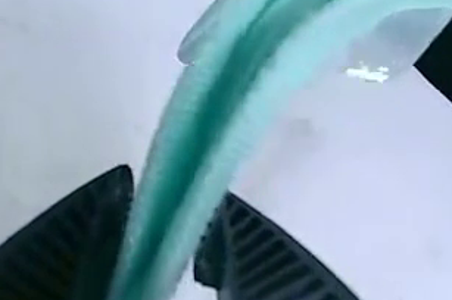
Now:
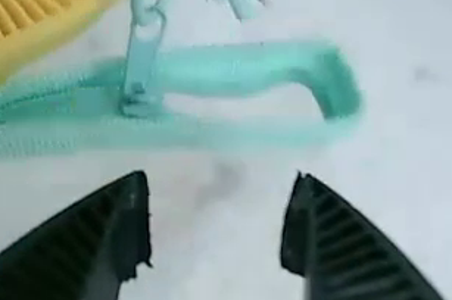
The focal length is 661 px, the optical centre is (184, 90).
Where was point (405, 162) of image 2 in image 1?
[356, 188]
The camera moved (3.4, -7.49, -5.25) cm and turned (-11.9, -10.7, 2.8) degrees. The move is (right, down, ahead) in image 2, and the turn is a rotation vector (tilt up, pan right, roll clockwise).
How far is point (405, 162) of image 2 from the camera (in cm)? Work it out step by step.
In image 1: (356, 188)
Lens distortion: small
Corrected for the turn = (356, 188) rotated by (11.9, 10.7, -2.8) degrees = (496, 39)
Shift in y = 39 - 162 = -123 px
Pixels from centre = 39 - 90 = -51 px
Depth = (focal length * move down - pixels from centre * move ahead) / shift = (661 * (-7.49) - (-51) * (-5.25)) / (-123) = (-4950.89 - 267.75) / (-123) = -5218.64 / (-123) = 42.4 cm
